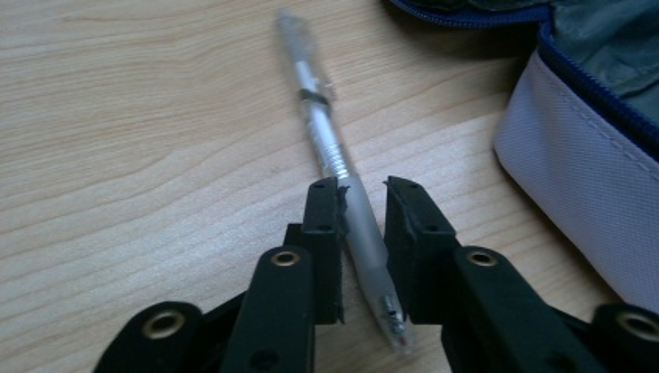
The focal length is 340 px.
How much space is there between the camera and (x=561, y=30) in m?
0.124

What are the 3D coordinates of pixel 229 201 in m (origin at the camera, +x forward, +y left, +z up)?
(0.118, 0.035, -0.005)

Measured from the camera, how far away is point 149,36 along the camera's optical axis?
15.7 centimetres

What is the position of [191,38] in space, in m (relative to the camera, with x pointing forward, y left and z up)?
(0.156, 0.064, 0.069)

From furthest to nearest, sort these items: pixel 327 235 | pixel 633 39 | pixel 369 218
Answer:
pixel 633 39 → pixel 369 218 → pixel 327 235

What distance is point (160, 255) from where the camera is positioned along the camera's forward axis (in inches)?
4.27

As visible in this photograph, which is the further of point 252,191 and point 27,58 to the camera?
point 27,58

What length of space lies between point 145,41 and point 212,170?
0.081m

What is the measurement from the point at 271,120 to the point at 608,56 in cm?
14.1

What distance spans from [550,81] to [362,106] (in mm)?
65

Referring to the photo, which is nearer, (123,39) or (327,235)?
(327,235)

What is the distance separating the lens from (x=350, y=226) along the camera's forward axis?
0.312ft

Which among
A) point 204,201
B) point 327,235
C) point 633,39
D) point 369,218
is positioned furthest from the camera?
point 633,39

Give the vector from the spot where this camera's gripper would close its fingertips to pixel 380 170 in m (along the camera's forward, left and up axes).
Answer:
(0.012, -0.009, 0.014)

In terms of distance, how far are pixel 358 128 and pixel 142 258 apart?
8.9 cm

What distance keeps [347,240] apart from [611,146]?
74mm

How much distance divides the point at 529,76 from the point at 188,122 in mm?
129

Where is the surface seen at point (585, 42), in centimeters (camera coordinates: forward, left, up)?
(12.7, -9.7, 5.5)

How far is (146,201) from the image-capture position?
0.117m

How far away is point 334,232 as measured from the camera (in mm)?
72

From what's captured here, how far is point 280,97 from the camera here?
5.53 inches

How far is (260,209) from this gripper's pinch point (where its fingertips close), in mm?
34

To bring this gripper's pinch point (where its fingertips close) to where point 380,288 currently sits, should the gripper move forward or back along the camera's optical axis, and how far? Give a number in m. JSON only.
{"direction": "back", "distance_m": 0.027}

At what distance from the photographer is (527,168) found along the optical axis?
11.4 cm

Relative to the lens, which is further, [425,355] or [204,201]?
[204,201]

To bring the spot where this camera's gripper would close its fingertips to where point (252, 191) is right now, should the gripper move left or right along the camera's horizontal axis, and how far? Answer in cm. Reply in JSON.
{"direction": "left", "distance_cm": 3.7}

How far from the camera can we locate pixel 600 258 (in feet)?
0.322
